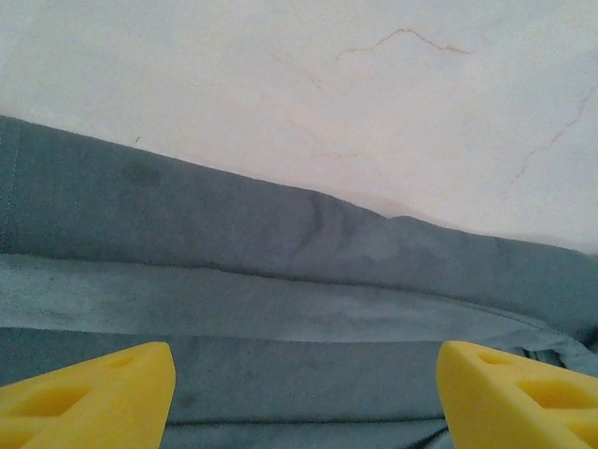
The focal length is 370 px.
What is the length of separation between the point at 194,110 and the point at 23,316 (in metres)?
0.130

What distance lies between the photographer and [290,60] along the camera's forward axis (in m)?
0.228

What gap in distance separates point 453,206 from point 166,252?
205 mm

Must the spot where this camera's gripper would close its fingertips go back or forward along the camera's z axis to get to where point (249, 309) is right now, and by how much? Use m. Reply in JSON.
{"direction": "forward", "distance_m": 0.113}

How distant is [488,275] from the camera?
28.3 cm

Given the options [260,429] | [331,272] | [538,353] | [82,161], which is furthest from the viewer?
[538,353]

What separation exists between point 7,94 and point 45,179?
0.137 feet

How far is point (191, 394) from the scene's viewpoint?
0.193 metres

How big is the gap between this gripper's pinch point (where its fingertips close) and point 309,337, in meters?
0.132

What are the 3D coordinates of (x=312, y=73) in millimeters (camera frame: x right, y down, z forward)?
(8, -96, 233)

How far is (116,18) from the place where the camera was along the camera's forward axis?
18.9 cm

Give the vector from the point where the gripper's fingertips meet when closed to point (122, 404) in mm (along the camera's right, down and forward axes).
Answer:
(-36, 0, -23)

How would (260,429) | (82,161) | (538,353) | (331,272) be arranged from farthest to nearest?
(538,353) → (331,272) → (260,429) → (82,161)

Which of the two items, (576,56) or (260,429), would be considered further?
(576,56)

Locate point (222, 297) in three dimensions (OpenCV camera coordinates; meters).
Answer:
(-0.042, 0.040, 0.201)

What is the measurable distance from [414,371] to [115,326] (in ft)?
0.627

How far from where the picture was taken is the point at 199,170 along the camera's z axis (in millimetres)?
202

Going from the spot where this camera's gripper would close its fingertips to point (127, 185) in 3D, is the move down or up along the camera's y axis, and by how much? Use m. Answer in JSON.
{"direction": "up", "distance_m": 0.054}

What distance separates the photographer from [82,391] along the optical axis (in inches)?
2.82

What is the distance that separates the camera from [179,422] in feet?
0.625

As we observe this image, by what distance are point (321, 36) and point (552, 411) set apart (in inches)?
9.28

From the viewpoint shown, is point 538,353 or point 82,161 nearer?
point 82,161

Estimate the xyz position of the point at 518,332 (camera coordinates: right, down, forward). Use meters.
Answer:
(0.162, 0.080, 0.270)

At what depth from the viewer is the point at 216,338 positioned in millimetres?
200

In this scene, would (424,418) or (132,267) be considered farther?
(424,418)

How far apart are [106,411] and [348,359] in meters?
0.188

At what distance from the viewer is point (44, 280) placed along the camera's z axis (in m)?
0.170
